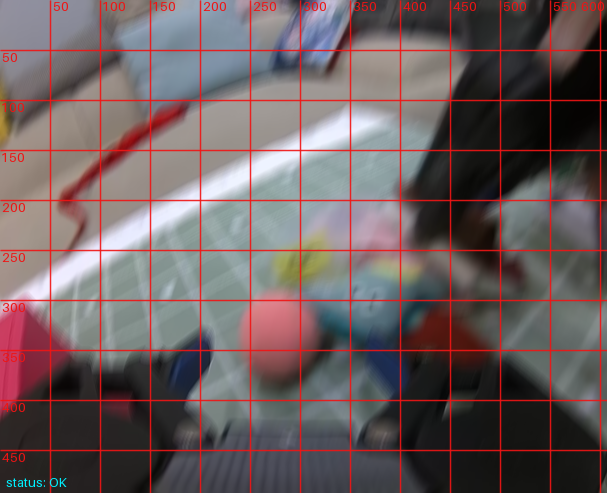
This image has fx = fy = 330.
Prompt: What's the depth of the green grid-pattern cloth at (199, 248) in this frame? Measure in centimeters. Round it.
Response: roughly 32 centimeters

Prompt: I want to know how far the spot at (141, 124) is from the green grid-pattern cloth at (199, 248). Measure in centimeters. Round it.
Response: roughly 83 centimeters

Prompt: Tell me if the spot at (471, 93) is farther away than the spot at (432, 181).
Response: no

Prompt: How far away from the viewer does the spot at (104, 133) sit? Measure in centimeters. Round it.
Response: roughly 89 centimeters

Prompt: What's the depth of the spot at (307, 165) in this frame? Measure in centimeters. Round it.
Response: roughly 41 centimeters

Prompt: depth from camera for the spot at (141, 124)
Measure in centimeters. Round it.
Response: roughly 92 centimeters

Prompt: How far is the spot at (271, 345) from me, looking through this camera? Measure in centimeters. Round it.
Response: roughly 17 centimeters

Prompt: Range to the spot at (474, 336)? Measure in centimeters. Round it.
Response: roughly 17 centimeters

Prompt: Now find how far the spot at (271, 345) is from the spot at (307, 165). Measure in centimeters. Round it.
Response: roughly 29 centimeters

